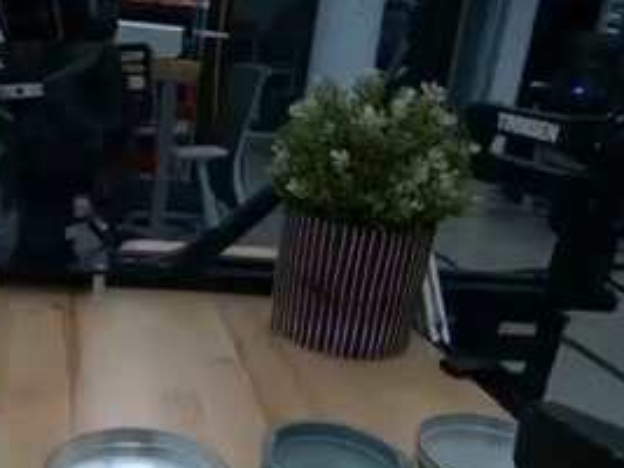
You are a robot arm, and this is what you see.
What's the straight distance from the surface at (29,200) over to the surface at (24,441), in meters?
0.324 meters
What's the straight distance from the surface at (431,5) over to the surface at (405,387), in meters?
0.380 meters
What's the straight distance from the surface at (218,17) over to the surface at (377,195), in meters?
3.754 meters
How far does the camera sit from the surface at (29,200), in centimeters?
70.9 centimeters
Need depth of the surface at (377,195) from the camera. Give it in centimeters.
63.2 centimeters
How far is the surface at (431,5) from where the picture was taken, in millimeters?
784 millimeters
